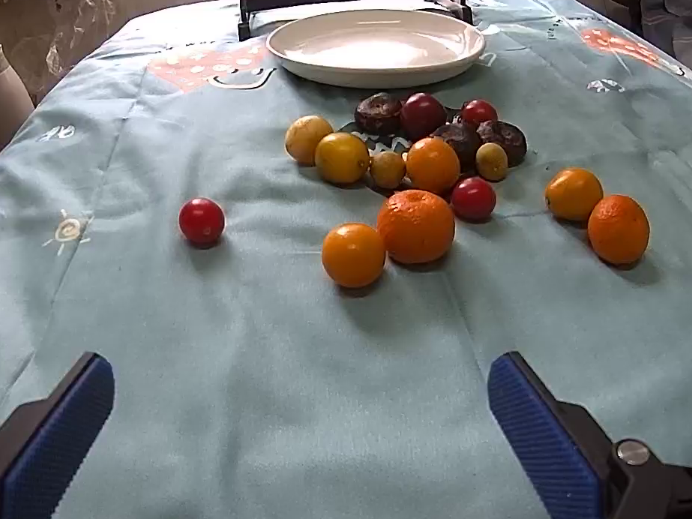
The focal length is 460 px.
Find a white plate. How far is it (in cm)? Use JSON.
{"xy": [359, 49], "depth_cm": 53.9}
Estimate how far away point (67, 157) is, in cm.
39.8
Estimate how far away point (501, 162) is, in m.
0.31
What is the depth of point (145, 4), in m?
1.21
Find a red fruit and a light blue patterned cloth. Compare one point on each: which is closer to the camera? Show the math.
Red fruit: at (201, 219), depth ≈ 28.9 cm
Light blue patterned cloth: at (301, 510), depth ≈ 15.5 cm
Depths: 15.5 < 28.9
Closer: light blue patterned cloth
